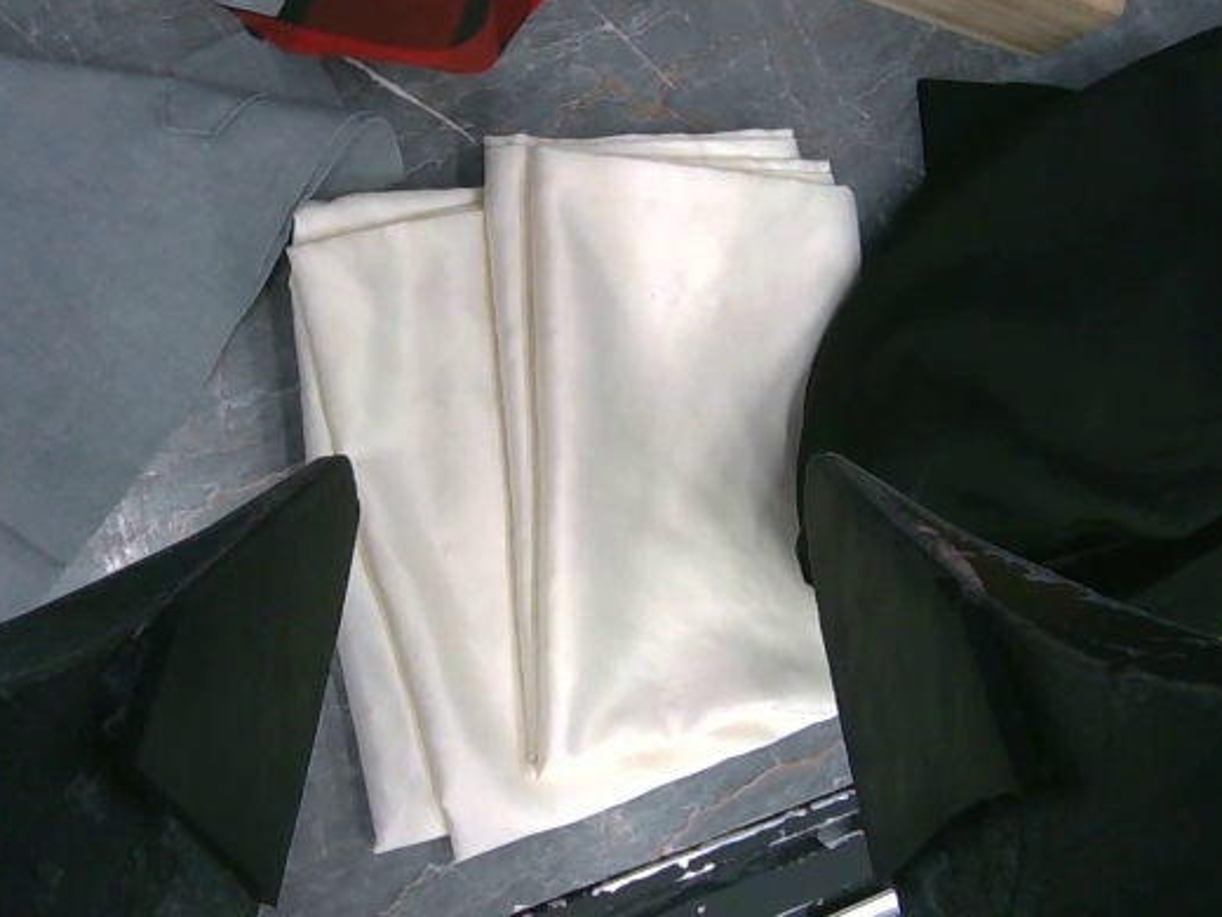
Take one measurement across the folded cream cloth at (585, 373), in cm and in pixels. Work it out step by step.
Physical span ≈ 24.7 cm
Edges: (563, 139), (626, 799)
Apparent span = √((626 - 563)² + (799 - 139)²) = 663 px
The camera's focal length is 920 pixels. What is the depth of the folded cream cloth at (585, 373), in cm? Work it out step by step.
Depth = focal length · physical span / apparent span = 920 · 24.7 / 663 = 34.3 cm
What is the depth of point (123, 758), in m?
0.07
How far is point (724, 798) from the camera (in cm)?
37.0
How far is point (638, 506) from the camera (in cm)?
34.5
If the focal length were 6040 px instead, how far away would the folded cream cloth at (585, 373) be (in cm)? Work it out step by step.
Depth = focal length · physical span / apparent span = 6040 · 24.7 / 663 = 225.0 cm
